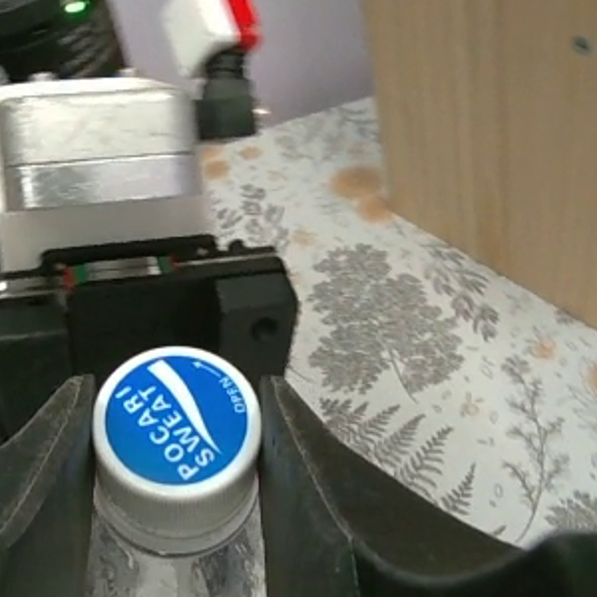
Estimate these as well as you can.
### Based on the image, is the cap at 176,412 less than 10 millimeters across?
no

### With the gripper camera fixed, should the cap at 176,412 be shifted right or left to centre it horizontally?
right

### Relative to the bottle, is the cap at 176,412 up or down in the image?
up

